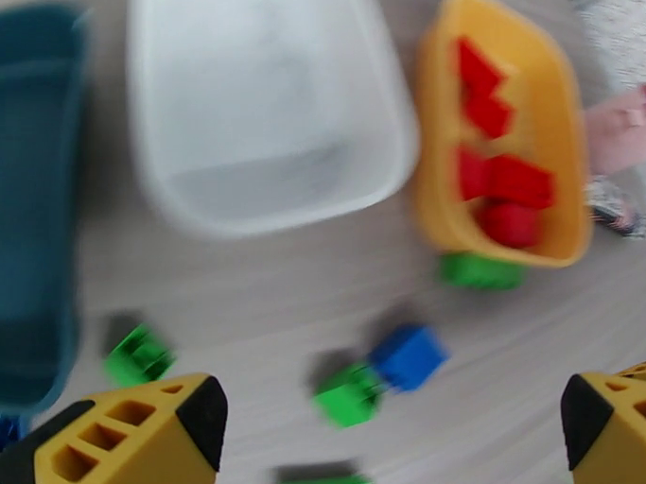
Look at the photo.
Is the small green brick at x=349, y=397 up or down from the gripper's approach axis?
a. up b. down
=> b
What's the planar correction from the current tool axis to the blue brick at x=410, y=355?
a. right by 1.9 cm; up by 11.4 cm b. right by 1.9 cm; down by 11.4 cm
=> b
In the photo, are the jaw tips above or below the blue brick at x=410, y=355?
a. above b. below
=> b
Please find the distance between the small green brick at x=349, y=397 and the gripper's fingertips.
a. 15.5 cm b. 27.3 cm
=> a
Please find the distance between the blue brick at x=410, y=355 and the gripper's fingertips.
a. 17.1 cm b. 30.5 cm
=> a
